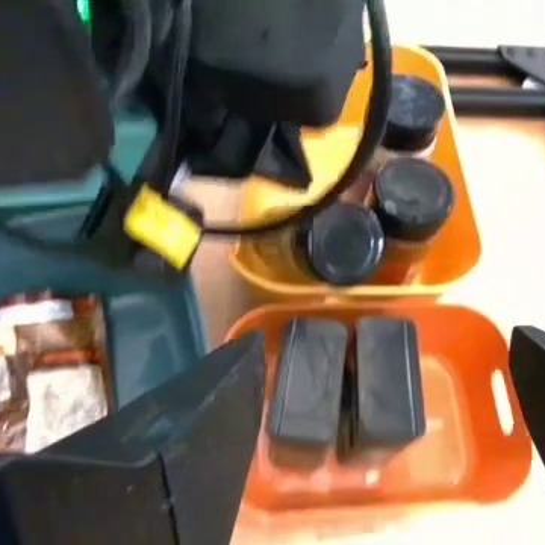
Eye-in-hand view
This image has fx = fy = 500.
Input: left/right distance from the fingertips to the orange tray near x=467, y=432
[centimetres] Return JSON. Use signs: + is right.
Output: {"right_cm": 6.9}
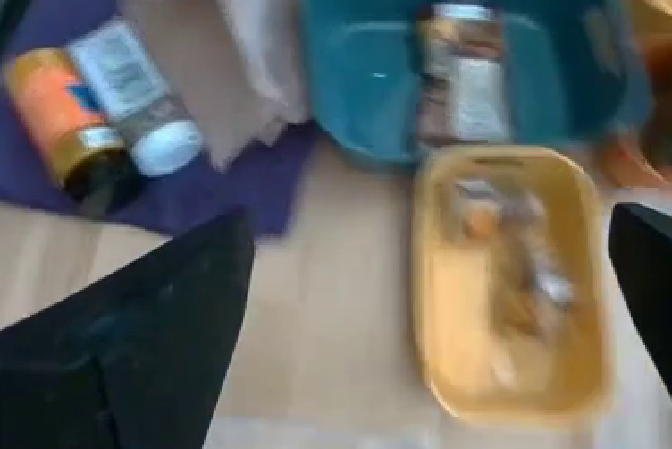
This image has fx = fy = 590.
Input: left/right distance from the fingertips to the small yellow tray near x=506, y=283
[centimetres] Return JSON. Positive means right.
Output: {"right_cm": 7.8}
